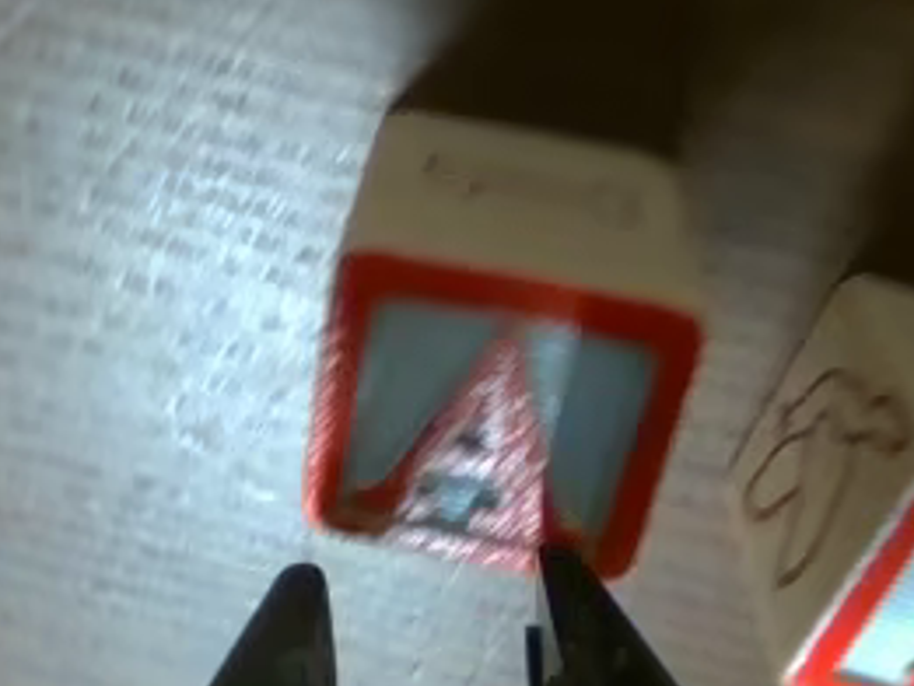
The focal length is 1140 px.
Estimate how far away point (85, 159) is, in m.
0.119
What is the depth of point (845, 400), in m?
0.107
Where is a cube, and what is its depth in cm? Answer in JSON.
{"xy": [509, 348], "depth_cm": 9.0}
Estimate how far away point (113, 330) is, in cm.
12.8
